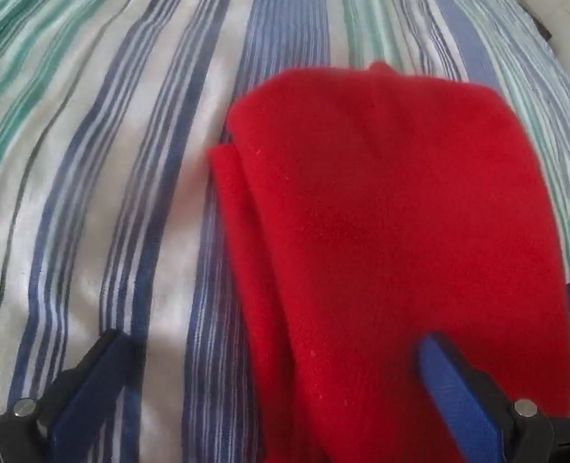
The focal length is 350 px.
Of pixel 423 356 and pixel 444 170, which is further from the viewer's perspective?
pixel 444 170

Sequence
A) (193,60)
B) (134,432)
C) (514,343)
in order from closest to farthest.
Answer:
(134,432)
(514,343)
(193,60)

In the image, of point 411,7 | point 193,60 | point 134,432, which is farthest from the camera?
point 411,7

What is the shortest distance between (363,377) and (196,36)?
0.564 feet

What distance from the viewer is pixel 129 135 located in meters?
0.123

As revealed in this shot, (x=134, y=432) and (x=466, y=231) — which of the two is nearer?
(x=134, y=432)

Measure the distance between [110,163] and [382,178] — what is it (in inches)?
4.14

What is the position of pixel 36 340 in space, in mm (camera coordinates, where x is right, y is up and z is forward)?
(-78, -34, 85)

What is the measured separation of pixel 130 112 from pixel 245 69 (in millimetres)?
62

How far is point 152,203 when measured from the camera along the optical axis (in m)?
0.118

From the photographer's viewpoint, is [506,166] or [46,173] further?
[506,166]

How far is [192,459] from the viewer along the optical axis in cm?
9.0

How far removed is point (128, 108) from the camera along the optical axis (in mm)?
127

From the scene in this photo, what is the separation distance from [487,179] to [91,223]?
0.180 m

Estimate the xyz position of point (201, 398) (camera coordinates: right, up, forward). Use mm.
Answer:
(-26, -53, 100)

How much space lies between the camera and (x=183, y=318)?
10.8 centimetres

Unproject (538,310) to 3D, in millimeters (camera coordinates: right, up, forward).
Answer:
(117, -36, 126)

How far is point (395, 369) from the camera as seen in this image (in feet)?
0.329

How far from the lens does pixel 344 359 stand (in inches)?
3.82

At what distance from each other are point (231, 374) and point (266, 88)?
0.108 metres

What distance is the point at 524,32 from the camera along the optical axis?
540 millimetres

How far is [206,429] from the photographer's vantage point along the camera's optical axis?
9.6cm

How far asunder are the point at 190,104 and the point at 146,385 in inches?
4.41
